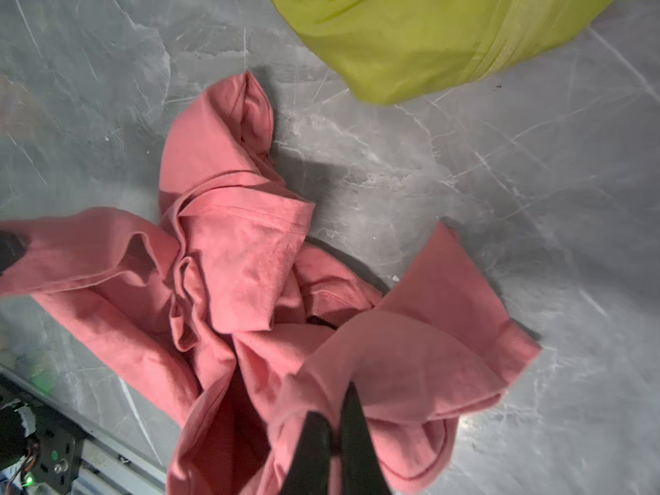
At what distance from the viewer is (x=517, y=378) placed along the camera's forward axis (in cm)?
18.8

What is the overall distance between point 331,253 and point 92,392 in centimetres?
33.2

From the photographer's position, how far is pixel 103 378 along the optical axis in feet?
1.051

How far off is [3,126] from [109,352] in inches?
16.31

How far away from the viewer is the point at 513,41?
5.26 inches

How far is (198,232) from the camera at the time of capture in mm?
219

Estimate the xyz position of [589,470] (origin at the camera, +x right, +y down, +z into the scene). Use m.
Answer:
(0.162, 0.131, 0.176)

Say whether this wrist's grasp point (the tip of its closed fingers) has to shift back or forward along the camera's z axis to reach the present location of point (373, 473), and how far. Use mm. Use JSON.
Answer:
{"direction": "back", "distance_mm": 35}

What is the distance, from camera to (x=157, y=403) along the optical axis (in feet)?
0.773

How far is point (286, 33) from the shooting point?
9.62 inches

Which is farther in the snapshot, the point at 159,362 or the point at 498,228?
the point at 159,362

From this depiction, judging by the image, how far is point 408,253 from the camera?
21.1 centimetres

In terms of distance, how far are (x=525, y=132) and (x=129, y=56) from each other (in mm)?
404

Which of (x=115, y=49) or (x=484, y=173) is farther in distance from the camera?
(x=115, y=49)

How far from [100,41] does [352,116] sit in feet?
1.114

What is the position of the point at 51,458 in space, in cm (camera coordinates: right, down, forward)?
(-32.7, 23.1, 33.1)

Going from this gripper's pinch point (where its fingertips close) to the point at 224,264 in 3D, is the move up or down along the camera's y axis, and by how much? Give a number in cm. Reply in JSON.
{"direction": "up", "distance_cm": 3.7}

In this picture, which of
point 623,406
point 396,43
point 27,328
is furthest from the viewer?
point 27,328

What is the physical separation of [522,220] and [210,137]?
0.226 metres

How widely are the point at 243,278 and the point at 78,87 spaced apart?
0.361 metres

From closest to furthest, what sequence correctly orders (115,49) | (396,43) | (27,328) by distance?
(396,43)
(115,49)
(27,328)

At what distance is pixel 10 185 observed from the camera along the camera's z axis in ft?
1.267

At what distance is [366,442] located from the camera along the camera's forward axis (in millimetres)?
69

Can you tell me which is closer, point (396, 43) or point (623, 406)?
point (396, 43)

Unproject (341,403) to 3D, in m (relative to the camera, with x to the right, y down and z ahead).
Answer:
(0.003, 0.043, 0.082)

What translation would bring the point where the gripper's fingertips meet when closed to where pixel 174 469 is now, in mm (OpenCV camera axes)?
(-88, 71, 66)

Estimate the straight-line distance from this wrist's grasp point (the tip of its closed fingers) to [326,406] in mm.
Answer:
16
